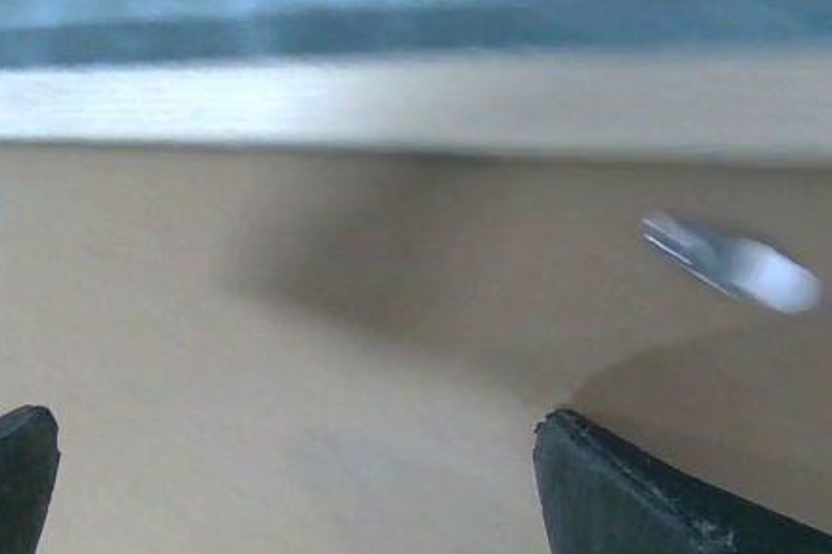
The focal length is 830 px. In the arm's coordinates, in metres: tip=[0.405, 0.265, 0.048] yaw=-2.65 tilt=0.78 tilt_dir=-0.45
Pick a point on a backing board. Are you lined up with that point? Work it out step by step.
Backing board: pixel (307, 365)
Spot straight below the gripper: (369, 382)
Error right in the picture ≈ -0.014 m
Error up in the picture ≈ 0.002 m
Picture right, in the arm's axes = (cos(yaw), sin(yaw)) = (cos(-2.65), sin(-2.65)) = (-0.882, -0.472)
Picture up, in the arm's axes = (-sin(yaw), cos(yaw)) = (0.472, -0.882)
Move = error right · picture right + error up · picture up = -0.014 · (-0.882, -0.472) + 0.002 · (0.472, -0.882) = (0.013, 0.005) m
Target = tip + move = (0.405, 0.265) + (0.013, 0.005) = (0.418, 0.270) m
Distance to move = √(0.013² + 0.005²) = 0.014 m
Lined up (within 0.02 m)? 0.014 < 0.02, so yes
